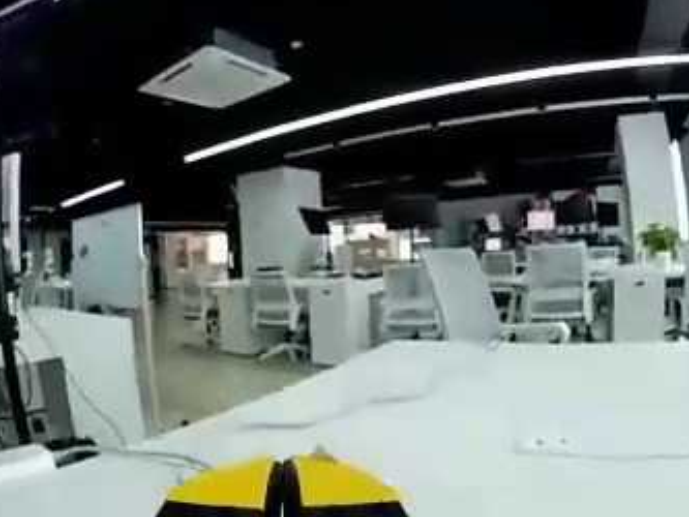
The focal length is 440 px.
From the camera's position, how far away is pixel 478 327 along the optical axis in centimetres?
148.2

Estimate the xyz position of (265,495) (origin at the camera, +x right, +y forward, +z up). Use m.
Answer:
(-0.015, 0.083, -0.051)

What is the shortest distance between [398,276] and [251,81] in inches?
77.50

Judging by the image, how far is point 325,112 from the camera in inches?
170.84

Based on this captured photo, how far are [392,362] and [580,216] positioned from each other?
5.109 meters

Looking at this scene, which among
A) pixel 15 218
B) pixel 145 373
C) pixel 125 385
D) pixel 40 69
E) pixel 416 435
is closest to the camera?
pixel 416 435

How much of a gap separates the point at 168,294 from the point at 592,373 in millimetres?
4849

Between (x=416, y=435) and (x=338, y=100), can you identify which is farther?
(x=338, y=100)

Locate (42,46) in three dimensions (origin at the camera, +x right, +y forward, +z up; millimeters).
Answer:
(-595, 651, 441)

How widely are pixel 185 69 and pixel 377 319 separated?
2.705 m

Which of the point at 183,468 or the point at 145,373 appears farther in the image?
the point at 145,373

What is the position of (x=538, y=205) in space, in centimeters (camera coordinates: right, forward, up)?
(248.2, 512.7, 65.7)

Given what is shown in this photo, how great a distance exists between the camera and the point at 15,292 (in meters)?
2.370

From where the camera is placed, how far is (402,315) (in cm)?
351.7

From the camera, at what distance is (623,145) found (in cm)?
442.0

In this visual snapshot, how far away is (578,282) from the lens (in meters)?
2.653

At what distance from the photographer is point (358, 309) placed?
3.785 m

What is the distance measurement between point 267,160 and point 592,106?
3.958 meters

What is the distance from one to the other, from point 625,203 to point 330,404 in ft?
17.641

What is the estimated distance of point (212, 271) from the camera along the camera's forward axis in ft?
15.843

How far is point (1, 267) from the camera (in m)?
0.787

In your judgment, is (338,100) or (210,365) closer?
(210,365)

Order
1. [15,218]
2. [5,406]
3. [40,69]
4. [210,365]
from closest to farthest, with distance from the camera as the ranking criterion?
1. [40,69]
2. [5,406]
3. [15,218]
4. [210,365]
